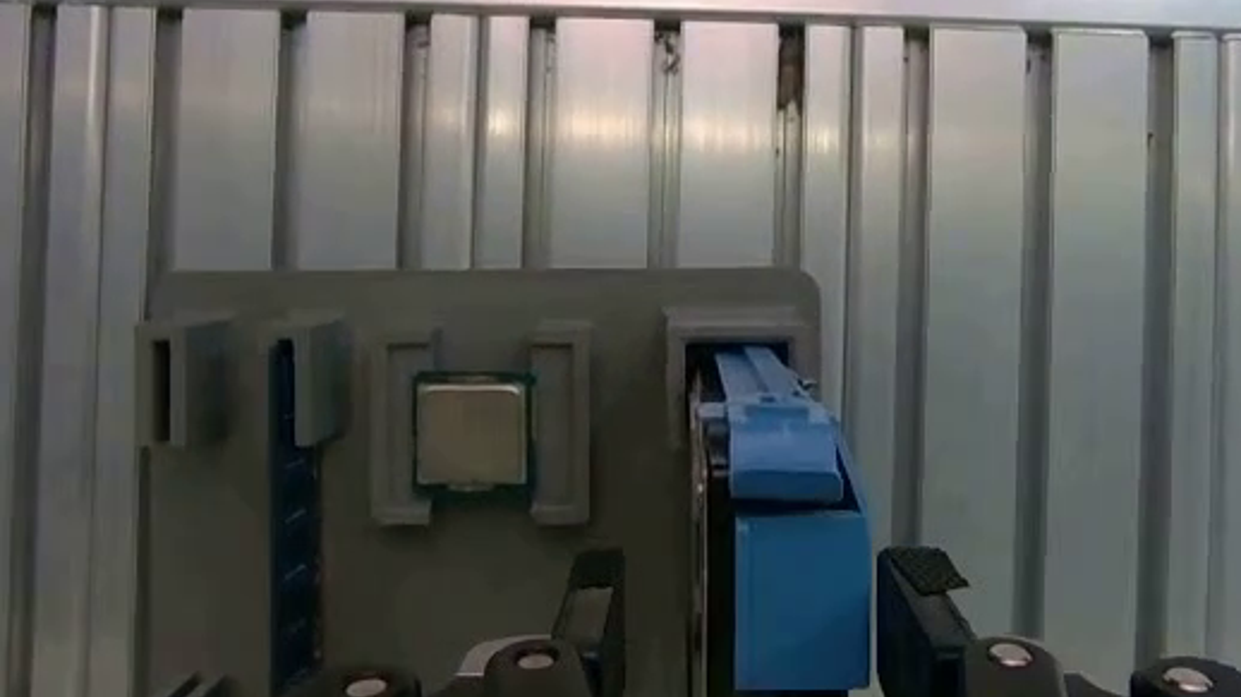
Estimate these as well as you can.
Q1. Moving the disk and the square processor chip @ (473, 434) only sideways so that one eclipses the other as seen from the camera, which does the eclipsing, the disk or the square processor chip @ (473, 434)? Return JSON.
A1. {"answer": "the disk"}

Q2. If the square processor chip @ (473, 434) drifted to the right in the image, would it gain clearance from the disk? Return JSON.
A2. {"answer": "no"}

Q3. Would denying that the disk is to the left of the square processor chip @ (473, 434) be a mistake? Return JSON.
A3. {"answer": "no"}

